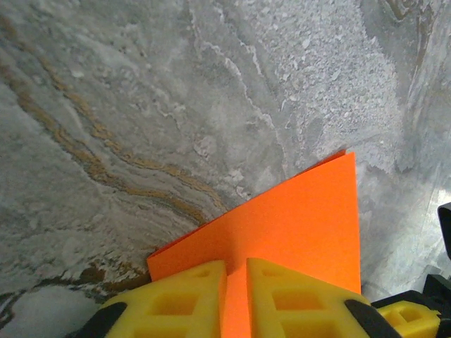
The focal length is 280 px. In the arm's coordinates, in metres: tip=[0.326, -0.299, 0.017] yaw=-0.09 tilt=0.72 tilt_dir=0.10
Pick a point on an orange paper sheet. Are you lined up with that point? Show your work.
Orange paper sheet: at (299, 225)
Spot straight below the gripper: (229, 270)
Gap right in the image ≈ 0.039 m
Gap up in the image ≈ 0.004 m
Image right, in the arm's axes = (cos(yaw), sin(yaw)) = (cos(-0.09), sin(-0.09)) = (0.996, -0.090)
Image up, in the arm's axes = (-sin(yaw), cos(yaw)) = (0.090, 0.996)
Move = gap right × image right + gap up × image up = 0.039 × (0.996, -0.090) + 0.004 × (0.090, 0.996) = (0.039, 0.000) m
Goal = tip + move = (0.326, -0.299) + (0.039, 0.000) = (0.365, -0.299) m
Distance to move = √(0.039² + 0.000²) = 0.039 m
Lined up (within 0.02 m)? 0.039 ≥ 0.02, so no
